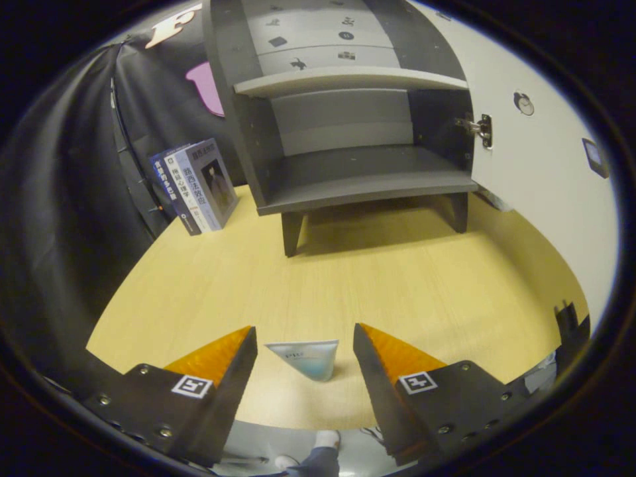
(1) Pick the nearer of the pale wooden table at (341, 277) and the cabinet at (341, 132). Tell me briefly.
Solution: It's the pale wooden table.
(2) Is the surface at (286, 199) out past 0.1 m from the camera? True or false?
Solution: True.
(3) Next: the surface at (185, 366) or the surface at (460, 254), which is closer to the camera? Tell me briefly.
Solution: That would be the surface at (185, 366).
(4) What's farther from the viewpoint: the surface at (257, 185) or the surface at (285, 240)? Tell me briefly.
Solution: It's the surface at (285, 240).
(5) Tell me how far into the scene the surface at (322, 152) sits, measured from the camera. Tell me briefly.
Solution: Approximately 0.520 m.
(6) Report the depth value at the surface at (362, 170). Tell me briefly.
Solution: Close to 0.370 m.
